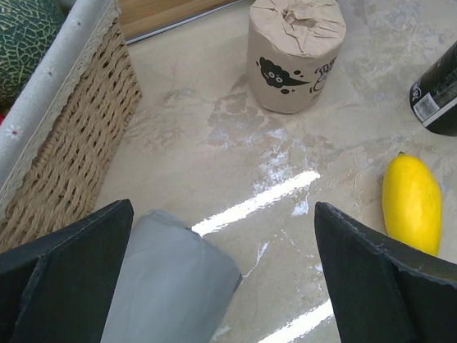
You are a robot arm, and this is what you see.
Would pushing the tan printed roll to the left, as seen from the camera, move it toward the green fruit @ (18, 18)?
Yes

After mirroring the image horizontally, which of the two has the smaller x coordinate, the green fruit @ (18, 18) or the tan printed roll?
The tan printed roll

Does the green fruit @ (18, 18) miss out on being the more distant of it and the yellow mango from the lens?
Yes

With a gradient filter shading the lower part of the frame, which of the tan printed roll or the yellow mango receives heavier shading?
The yellow mango

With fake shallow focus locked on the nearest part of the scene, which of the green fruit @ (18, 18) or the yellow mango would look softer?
The yellow mango

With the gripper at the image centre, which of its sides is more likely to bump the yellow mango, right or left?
Right

